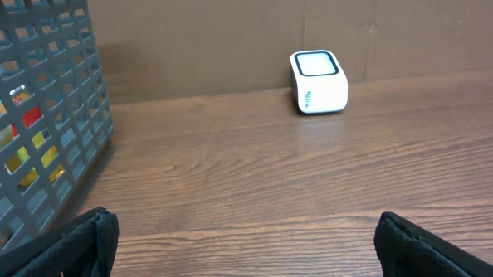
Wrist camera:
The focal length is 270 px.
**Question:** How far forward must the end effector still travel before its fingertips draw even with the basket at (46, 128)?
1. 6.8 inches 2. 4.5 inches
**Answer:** 1

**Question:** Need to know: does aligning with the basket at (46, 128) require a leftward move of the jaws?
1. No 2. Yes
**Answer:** 2

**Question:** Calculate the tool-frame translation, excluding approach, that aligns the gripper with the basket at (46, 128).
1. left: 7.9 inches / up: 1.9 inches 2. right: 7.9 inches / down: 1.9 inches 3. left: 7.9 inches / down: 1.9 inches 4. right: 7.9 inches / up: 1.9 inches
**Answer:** 3

